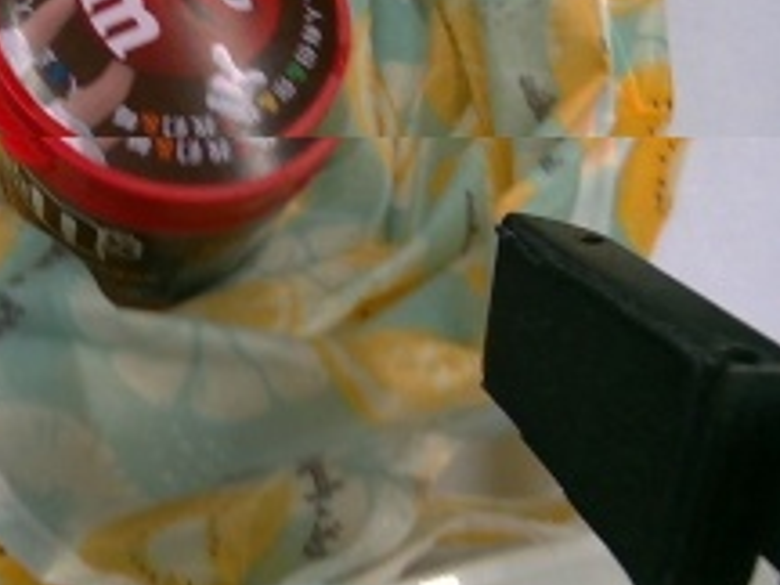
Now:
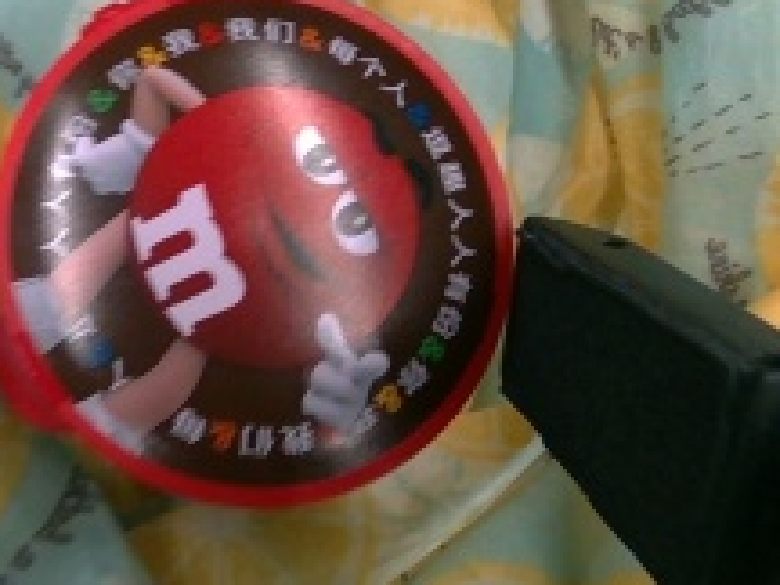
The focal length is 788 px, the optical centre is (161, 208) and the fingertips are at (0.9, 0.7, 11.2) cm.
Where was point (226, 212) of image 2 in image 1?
out of view
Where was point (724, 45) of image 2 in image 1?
out of view
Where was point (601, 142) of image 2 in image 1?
[445, 42]
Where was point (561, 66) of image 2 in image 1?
[417, 11]
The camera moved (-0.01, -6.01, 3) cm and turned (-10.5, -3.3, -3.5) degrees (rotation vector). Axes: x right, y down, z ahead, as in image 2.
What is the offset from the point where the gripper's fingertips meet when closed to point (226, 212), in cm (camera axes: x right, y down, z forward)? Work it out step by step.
In image 1: out of view, so can't triangulate
Estimated depth ≈ 8.5 cm
Right of the camera = (x - centre x) · depth / focal length = (226 - 161) · 8.5 / 788 = 0.7 cm
Down from the camera = (y - centre y) · depth / focal length = (212 - 208) · 8.5 / 788 = 0.0 cm
Offset = (right, down, depth) - fingertips = (0.7, 0.0, 8.5) - (0.9, 0.7, 11.2) = (-0.2, -0.7, -2.7) cm
Between the fingers? maybe
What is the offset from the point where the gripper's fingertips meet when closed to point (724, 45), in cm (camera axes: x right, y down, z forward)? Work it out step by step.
In image 1: out of view, so can't triangulate
Estimated depth ≈ 12.2 cm
Right of the camera = (x - centre x) · depth / focal length = (724 - 161) · 12.2 / 788 = 8.7 cm
Down from the camera = (y - centre y) · depth / focal length = (45 - 208) · 12.2 / 788 = -2.5 cm
Offset = (right, down, depth) - fingertips = (8.7, -2.5, 12.2) - (0.9, 0.7, 11.2) = (7.8, -3.2, 1.0) cm
Between the fingers? no
